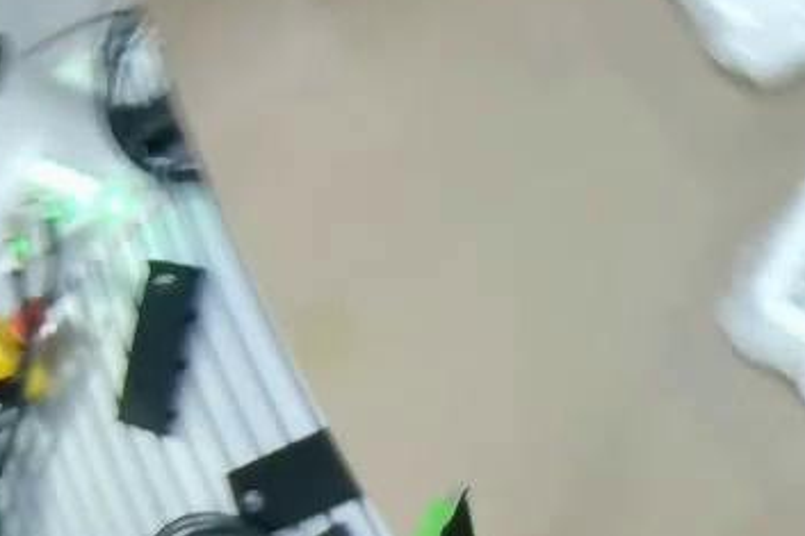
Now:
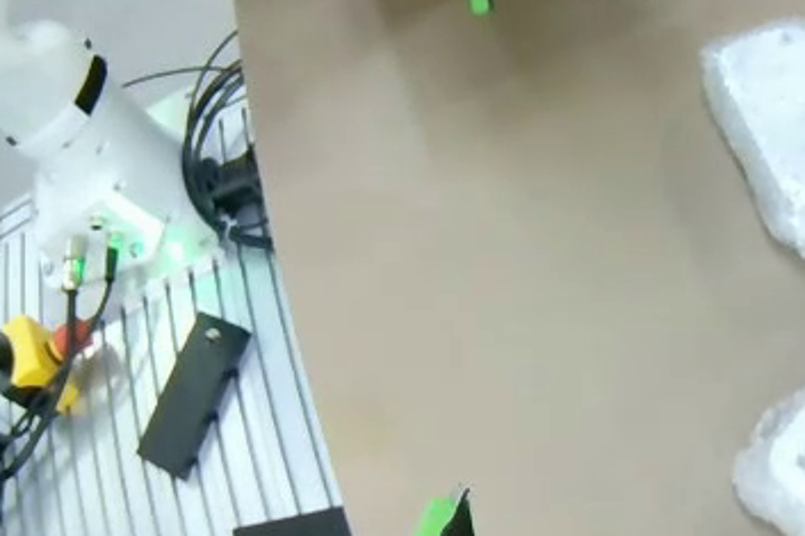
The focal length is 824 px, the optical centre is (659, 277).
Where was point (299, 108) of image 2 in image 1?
[203, 28]
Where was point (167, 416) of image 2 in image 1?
[139, 374]
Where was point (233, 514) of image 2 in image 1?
[224, 458]
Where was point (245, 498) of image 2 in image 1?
[232, 439]
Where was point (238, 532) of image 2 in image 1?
[232, 476]
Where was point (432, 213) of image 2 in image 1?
[357, 105]
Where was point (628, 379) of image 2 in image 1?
[591, 237]
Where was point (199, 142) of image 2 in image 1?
[112, 89]
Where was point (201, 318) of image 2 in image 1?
[154, 266]
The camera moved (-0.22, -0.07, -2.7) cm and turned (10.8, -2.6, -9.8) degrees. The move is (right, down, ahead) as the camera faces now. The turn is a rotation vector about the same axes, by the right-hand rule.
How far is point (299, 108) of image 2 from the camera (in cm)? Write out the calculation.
Match in image 1: (203, 28)
Lens distortion: too large to triangulate
Depth by eye ~ 61.2 cm
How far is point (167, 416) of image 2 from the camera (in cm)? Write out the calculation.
Match in image 1: (139, 374)
Lens distortion: too large to triangulate
Depth by eye ~ 64.3 cm
